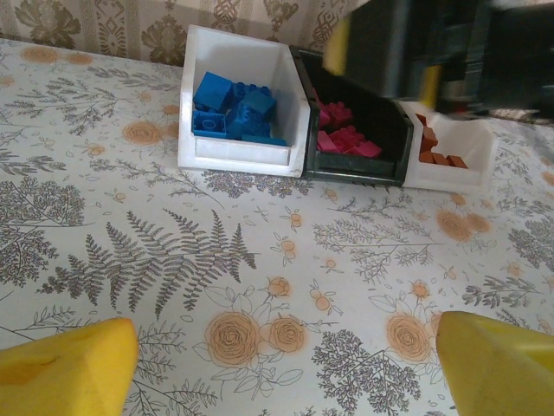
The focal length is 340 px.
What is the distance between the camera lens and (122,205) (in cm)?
29.3

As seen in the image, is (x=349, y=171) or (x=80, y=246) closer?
(x=80, y=246)

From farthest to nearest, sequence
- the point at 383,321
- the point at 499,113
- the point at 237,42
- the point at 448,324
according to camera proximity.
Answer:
the point at 499,113
the point at 237,42
the point at 383,321
the point at 448,324

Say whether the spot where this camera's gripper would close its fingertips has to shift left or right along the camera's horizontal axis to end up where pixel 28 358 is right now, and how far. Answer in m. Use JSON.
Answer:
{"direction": "left", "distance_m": 0.056}

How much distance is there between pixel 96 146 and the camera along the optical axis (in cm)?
33.1

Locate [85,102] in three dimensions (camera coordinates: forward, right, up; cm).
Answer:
(36.8, -21.5, 11.7)

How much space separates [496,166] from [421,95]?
0.417 metres

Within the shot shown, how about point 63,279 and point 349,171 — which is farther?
point 349,171

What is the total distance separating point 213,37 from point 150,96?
0.338ft

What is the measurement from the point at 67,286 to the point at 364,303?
0.233m

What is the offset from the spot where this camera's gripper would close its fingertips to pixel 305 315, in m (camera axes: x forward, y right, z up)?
(0.177, 0.019, -0.052)

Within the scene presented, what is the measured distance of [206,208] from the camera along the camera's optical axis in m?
0.316

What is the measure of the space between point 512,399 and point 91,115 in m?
0.406

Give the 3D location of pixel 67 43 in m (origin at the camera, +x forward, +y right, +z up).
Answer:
(0.438, -0.280, 0.216)

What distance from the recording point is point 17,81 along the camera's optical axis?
36.3 cm

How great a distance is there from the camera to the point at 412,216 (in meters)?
0.387

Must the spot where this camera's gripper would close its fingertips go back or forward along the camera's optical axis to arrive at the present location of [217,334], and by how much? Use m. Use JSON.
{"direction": "forward", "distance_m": 0.149}

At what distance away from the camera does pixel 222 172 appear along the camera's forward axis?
1.156ft

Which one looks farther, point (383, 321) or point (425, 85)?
point (383, 321)

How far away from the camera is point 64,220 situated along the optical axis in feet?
0.883

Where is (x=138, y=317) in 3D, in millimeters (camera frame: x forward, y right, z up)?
(236, -100, -77)

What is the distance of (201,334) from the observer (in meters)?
0.239

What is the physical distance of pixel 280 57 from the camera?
1.344ft

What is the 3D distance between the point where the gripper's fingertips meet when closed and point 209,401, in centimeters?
15.6

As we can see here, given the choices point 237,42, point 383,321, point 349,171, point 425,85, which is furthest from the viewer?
point 237,42

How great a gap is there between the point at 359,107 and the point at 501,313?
29.0cm
